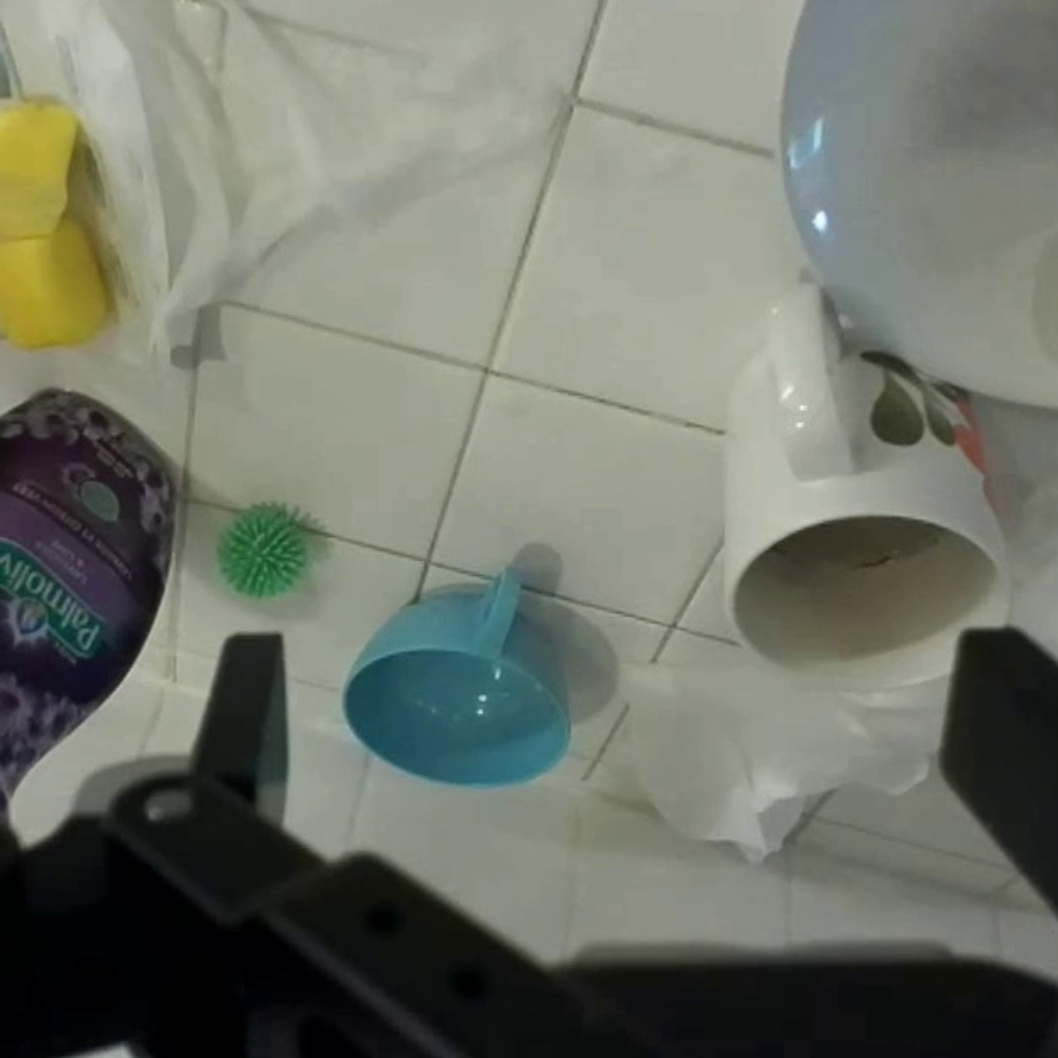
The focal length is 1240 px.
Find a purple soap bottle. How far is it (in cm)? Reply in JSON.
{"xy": [24, 580], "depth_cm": 45.1}
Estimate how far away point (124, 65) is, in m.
0.391
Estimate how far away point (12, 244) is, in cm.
42.4
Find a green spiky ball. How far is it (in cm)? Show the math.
Location: (264, 551)
Endpoints: (225, 524), (306, 578)
Span in the image = √((306 − 225)² + (578 − 524)²) = 97 px
Real span ≈ 4.1 cm
Depth = focal length × real span / span in the image = 1240 × 4.1 / 97 = 52.4 cm
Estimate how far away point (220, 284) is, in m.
0.440
